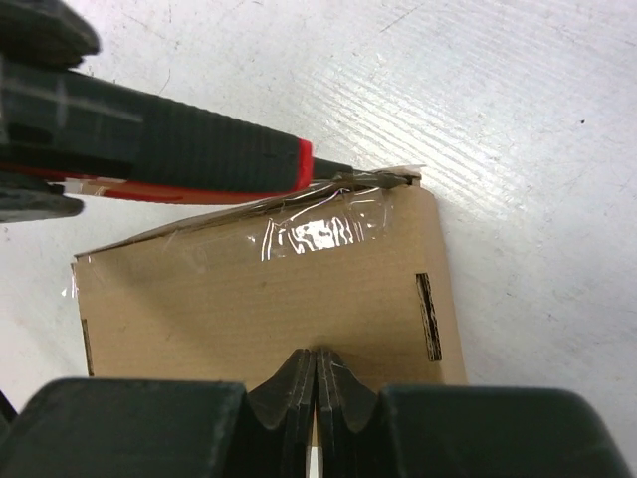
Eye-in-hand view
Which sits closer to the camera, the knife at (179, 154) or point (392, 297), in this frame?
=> knife at (179, 154)
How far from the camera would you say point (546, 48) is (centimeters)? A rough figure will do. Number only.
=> 15
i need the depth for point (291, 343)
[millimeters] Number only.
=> 140
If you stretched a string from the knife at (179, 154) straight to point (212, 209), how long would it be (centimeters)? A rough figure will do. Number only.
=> 15
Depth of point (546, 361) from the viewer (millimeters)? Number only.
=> 157
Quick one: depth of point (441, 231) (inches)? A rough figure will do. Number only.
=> 7
